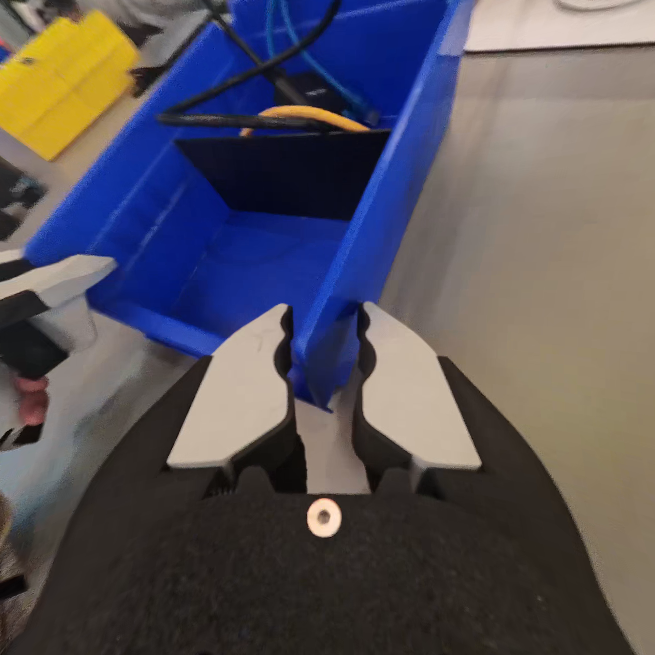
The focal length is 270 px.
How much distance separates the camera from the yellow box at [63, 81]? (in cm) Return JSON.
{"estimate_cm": 50.8}
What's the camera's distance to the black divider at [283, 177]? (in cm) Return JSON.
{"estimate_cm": 21.3}
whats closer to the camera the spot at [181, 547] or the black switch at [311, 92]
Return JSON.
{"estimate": "spot at [181, 547]"}
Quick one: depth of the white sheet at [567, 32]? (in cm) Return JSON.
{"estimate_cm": 24.1}
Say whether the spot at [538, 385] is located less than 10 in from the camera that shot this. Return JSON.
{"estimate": true}
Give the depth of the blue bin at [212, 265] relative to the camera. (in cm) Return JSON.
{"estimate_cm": 26.6}
